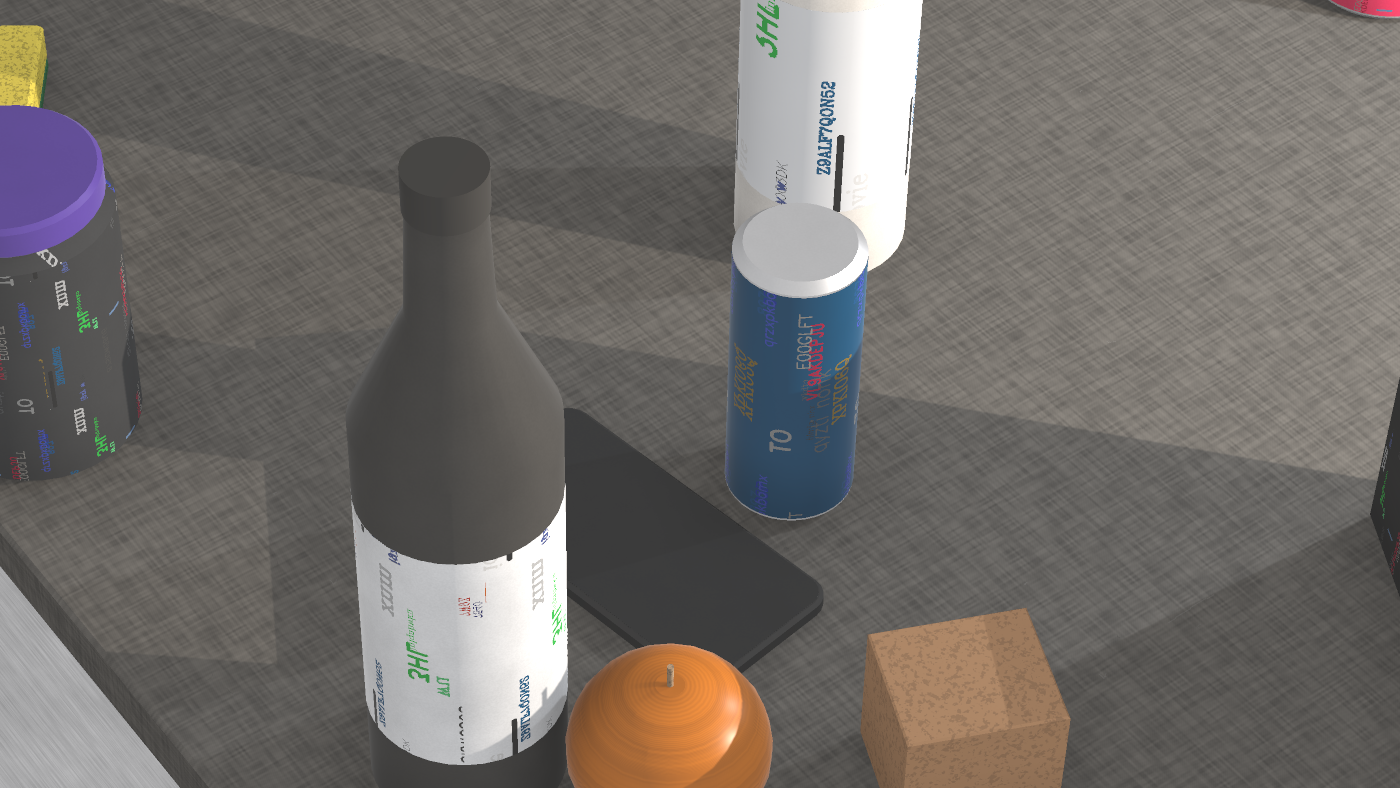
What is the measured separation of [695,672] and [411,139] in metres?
0.40

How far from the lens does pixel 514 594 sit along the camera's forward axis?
4.225 feet

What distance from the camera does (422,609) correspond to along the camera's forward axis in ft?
4.22

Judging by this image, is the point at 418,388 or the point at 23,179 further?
the point at 23,179

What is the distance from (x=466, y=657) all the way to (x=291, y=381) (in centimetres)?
27.3

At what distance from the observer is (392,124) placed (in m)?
1.66

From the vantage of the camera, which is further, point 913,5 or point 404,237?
point 913,5

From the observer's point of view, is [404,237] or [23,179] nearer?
[404,237]

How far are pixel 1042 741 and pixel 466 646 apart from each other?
0.719 feet

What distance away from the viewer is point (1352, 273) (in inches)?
62.98

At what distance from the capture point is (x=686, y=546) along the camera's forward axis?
1.47 metres

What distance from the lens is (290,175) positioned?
5.358 ft

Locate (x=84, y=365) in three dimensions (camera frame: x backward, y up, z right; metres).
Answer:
(-1.457, 0.011, -0.246)

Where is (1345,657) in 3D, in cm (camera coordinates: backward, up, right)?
(-144.3, -10.4, 25.5)

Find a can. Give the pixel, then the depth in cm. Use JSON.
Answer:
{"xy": [794, 359], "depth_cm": 141.9}

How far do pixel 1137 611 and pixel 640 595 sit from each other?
7.83 inches

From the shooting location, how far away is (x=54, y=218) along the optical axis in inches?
55.29

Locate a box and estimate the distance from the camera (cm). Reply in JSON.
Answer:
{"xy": [963, 706], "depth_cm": 134.5}

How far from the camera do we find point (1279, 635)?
57.10 inches
